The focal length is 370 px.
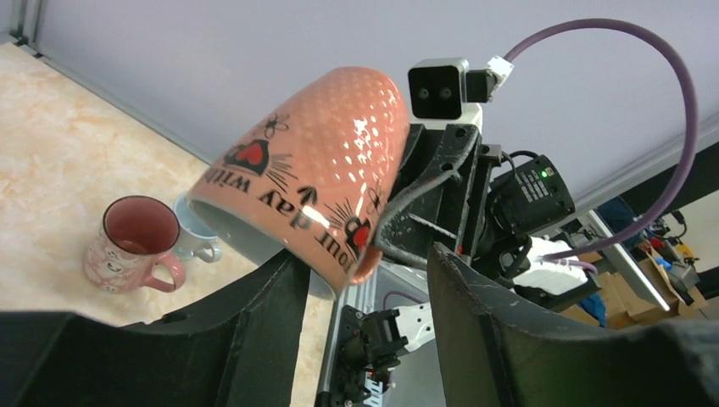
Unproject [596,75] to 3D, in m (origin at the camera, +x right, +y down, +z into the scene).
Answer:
(0.380, -0.210, 0.597)

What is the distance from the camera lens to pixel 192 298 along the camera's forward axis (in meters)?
0.564

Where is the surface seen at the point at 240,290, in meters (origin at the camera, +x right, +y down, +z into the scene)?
(-0.031, 0.022, 0.092)

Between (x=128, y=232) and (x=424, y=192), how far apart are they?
18.67 inches

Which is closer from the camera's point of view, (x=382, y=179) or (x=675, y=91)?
(x=382, y=179)

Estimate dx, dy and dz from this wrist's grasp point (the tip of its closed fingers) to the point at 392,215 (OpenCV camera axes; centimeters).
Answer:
(1.4, -1.3, 3.8)

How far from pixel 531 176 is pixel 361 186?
21.7cm

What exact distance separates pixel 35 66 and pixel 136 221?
0.363m

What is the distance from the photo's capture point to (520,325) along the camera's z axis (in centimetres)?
6.9

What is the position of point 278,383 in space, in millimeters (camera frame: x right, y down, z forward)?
(-24, 50, 101)

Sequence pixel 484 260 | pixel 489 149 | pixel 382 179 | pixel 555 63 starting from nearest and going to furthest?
pixel 382 179 < pixel 489 149 < pixel 484 260 < pixel 555 63

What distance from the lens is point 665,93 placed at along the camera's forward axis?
1.994ft

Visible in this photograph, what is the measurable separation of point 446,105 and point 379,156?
6.35 inches

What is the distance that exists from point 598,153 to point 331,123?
725 millimetres

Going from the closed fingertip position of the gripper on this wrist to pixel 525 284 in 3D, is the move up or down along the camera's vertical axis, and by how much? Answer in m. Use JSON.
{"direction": "down", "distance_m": 0.085}

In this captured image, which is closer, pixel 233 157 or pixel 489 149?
pixel 233 157

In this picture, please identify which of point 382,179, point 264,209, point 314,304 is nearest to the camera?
point 264,209

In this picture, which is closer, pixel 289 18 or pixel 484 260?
pixel 484 260

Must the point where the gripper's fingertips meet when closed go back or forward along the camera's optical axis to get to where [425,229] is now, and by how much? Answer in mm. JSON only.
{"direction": "forward", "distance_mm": 72}

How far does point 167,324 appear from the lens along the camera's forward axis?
0.217 ft

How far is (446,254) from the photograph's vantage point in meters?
0.126

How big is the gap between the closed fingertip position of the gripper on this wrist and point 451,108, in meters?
0.174

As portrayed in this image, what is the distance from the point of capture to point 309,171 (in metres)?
0.122

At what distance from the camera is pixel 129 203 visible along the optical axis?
464 mm

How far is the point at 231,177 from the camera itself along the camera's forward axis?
0.119m

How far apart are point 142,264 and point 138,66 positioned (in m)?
0.428

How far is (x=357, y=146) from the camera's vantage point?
134 millimetres
